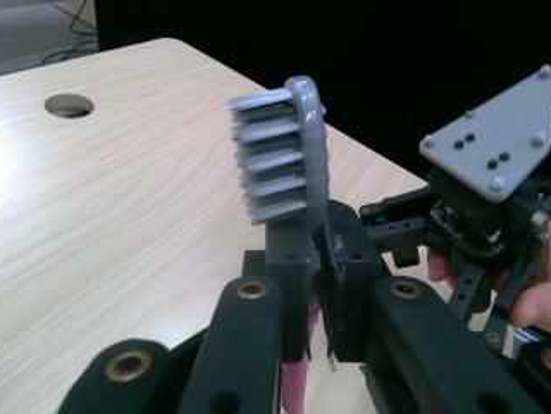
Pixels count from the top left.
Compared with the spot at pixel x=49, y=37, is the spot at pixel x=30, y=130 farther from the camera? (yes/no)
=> No
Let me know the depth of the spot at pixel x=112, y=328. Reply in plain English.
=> The depth is 261 mm.
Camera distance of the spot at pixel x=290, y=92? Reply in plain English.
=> 85 mm from the camera.
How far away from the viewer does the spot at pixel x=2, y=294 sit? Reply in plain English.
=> It's 256 mm away.
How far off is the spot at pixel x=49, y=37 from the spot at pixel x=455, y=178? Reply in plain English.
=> approx 1993 mm
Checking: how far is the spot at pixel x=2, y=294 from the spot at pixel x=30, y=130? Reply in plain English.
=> Looks like 189 mm.
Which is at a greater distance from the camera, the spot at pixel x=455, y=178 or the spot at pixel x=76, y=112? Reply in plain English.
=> The spot at pixel x=76, y=112, by depth.
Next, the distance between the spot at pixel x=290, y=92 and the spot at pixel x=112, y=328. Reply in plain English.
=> I'd say 240 mm.
